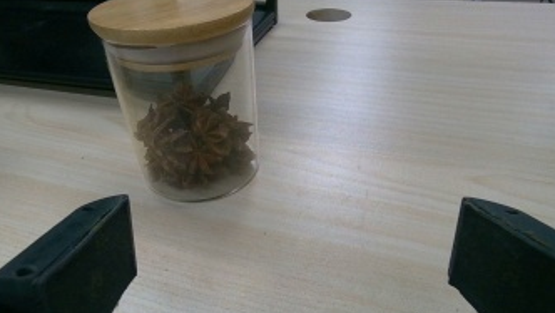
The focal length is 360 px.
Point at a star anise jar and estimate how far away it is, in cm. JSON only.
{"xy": [174, 30], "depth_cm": 12.7}
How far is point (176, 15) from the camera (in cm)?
13.7
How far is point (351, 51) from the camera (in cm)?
32.1
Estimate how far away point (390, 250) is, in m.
0.156
